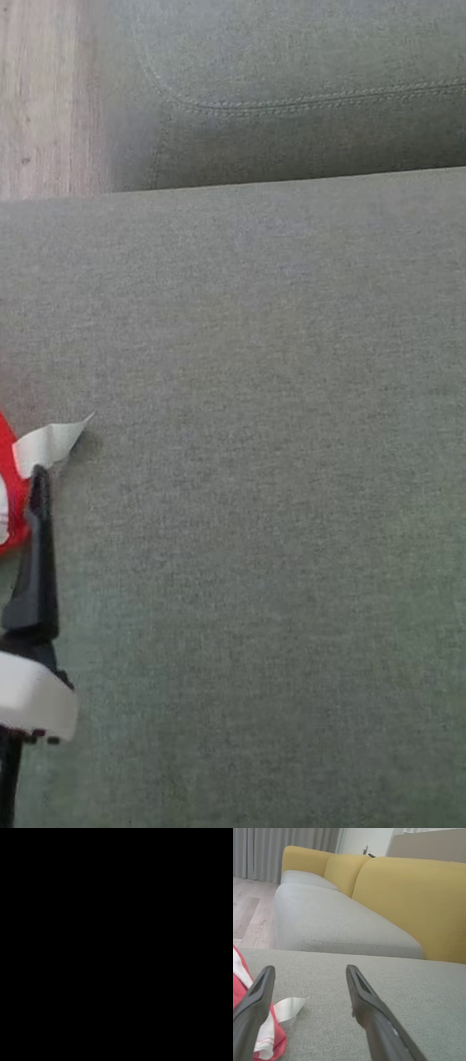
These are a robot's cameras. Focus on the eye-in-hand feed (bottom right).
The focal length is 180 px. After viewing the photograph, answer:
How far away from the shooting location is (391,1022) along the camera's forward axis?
0.234ft

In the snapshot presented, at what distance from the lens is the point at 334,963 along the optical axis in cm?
38.8

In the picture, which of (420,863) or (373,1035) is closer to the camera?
(373,1035)

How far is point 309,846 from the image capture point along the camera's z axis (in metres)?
3.210

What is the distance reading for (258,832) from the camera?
111.16 inches

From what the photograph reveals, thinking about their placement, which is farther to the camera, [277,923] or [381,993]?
[277,923]

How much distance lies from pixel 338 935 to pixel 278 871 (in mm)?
3140

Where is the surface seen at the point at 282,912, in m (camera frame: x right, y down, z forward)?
(-0.345, -0.167, 0.891)

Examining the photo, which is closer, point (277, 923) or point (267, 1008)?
point (267, 1008)

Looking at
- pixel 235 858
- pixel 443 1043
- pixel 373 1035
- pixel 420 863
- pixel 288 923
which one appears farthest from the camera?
pixel 235 858

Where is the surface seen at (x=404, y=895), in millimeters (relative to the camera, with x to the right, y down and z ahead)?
(282, -256, 1039)

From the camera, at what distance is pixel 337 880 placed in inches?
81.37

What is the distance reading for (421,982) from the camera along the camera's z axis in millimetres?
405

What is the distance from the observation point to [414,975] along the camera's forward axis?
43.1 centimetres

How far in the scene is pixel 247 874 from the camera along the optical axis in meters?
3.022

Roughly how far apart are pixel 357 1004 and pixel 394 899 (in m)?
1.099

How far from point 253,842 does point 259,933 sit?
2539 mm

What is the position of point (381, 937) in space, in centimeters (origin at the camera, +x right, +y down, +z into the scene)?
(11.8, -2.6, 73.3)

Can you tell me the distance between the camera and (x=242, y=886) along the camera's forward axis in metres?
2.428

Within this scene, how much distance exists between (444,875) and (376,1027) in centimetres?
92.3

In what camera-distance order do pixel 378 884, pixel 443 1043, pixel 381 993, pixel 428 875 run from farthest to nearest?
pixel 378 884 → pixel 428 875 → pixel 381 993 → pixel 443 1043

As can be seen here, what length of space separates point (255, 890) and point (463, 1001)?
2.663 m

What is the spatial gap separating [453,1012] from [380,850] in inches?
75.08
